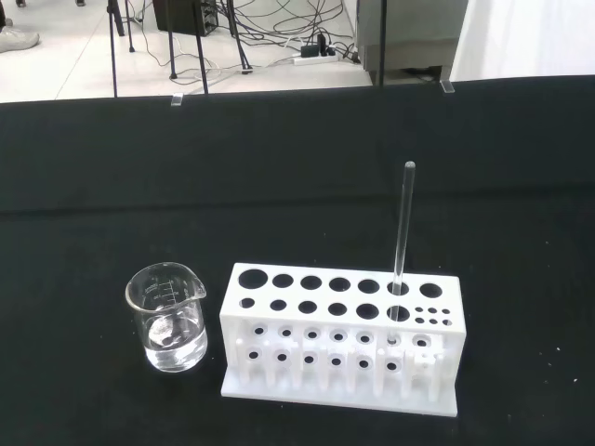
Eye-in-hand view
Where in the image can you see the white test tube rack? (341,336)
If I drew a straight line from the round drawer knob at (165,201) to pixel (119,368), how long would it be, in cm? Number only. No round drawer knob visible
